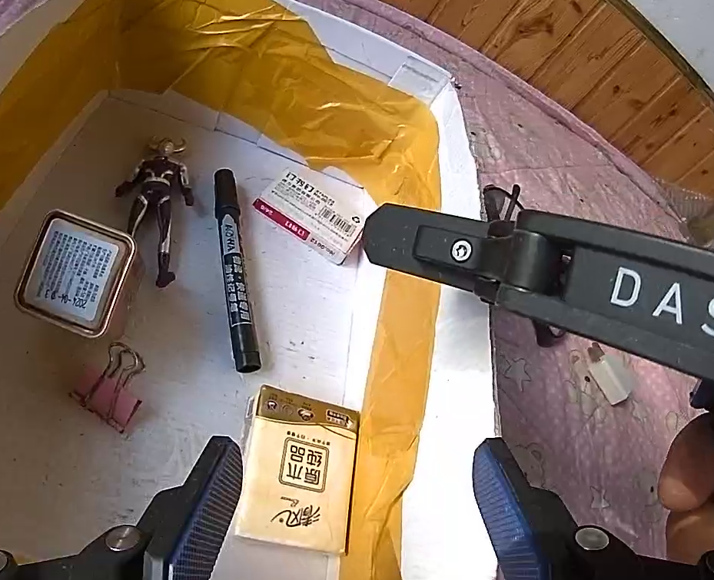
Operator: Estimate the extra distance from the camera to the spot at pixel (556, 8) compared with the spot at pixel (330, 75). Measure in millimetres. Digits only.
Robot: 256
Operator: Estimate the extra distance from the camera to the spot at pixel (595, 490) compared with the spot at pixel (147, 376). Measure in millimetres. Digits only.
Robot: 98
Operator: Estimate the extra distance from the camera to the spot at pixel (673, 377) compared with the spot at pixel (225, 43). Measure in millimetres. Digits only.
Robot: 195
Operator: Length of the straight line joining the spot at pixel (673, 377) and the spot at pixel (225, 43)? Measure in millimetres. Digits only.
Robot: 556
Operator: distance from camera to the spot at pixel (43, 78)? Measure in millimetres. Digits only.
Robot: 190
